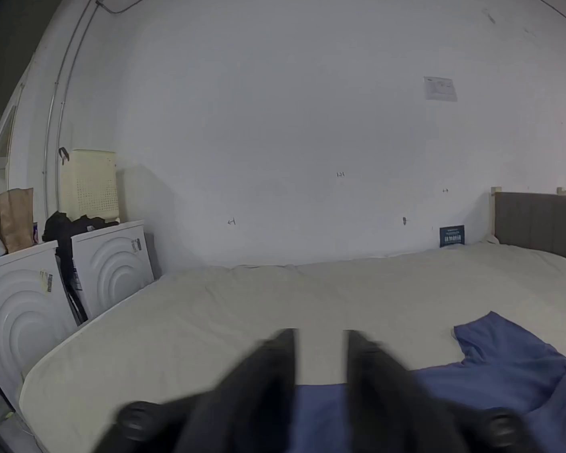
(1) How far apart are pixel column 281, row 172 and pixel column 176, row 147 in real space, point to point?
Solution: 2.4 ft
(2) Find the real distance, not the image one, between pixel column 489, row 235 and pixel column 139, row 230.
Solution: 7.0 ft
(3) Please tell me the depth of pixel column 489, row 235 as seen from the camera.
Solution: 3.1 ft
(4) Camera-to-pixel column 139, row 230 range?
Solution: 4.2 ft
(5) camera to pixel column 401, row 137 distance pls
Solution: 3.5 ft
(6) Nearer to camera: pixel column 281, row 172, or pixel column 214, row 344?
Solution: pixel column 214, row 344
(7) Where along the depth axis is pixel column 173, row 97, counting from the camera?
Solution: 4.3 ft
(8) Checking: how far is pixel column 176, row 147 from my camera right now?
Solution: 4.4 ft
